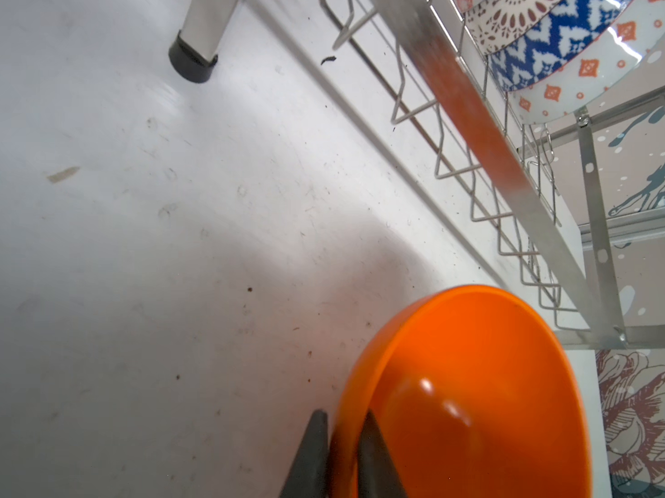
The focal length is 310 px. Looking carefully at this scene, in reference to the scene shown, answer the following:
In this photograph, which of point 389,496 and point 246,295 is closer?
point 389,496

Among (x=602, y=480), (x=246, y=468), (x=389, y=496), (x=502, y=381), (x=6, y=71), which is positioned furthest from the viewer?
(x=602, y=480)

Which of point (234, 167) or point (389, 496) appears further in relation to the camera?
point (234, 167)

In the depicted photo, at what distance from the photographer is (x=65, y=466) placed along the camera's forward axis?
8.4 centimetres

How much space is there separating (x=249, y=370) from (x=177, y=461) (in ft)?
0.109

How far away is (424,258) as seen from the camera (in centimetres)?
21.2

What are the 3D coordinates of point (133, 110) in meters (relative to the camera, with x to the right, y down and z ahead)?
(-0.070, -0.046, 0.110)

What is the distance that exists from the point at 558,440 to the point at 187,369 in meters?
0.150

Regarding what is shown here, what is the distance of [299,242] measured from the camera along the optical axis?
0.480ft

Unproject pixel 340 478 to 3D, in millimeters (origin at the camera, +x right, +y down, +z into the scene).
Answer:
(2, 54, 76)

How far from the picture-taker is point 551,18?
0.578ft

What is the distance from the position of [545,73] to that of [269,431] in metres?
0.257

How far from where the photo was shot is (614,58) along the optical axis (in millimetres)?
182

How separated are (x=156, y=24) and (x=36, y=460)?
13.9cm

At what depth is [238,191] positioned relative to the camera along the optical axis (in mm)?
131

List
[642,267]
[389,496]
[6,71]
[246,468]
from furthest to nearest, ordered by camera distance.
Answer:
[642,267] > [246,468] > [6,71] > [389,496]

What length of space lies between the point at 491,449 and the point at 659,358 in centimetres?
60.9

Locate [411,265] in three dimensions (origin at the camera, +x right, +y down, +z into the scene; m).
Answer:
(0.053, 0.010, 0.201)

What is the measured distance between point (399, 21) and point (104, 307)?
11.8 centimetres

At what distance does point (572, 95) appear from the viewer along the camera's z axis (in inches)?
7.95

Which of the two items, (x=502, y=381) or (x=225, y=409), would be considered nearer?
(x=225, y=409)

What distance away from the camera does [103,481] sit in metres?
0.088

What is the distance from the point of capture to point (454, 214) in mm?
254
